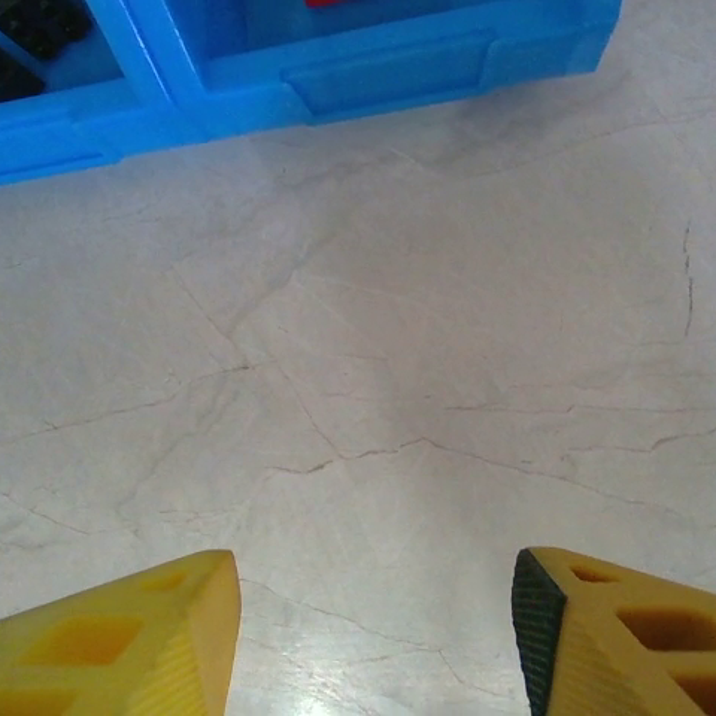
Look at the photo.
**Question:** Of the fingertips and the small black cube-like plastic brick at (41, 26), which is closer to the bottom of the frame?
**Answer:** the fingertips

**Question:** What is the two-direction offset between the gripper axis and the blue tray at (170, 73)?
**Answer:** left by 69 mm, then up by 72 mm

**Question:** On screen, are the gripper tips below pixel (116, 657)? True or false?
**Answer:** false

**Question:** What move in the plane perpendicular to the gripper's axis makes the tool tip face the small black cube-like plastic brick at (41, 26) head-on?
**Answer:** left by 147 mm, then up by 92 mm

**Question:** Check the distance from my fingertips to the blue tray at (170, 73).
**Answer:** ~182 mm

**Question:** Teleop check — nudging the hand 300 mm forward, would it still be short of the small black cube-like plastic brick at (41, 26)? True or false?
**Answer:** false

